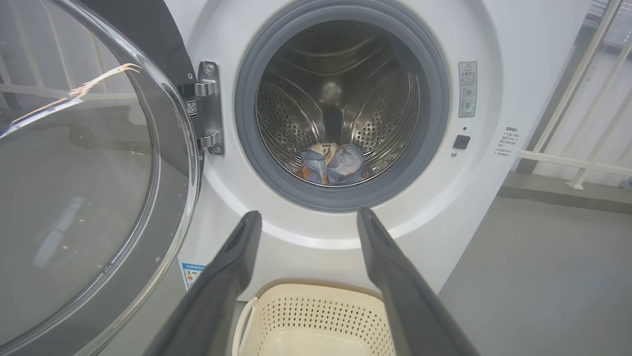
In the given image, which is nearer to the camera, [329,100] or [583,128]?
[329,100]

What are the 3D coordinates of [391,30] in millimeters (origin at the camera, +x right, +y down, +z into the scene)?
(98, -185, 310)

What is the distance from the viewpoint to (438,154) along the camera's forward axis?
1.316ft

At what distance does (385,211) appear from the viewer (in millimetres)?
457

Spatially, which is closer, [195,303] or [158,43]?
[195,303]

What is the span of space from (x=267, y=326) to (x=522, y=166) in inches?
63.83

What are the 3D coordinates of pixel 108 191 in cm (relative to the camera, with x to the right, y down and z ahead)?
(-19.8, 1.7, 22.5)

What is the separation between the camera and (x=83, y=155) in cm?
19.3

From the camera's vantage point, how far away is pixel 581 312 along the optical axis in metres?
0.645

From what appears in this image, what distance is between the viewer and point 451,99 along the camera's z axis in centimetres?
35.7

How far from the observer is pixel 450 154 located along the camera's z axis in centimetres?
39.9

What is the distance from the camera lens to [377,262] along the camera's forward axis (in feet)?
0.247

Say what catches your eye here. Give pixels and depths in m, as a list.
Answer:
- open door [89,173]: 0.203 m

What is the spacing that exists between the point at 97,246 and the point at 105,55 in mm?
177

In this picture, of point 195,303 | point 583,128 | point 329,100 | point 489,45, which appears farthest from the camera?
point 583,128

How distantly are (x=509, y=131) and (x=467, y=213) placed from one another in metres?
0.157

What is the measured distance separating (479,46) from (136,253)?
19.21 inches

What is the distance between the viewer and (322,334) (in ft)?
1.742
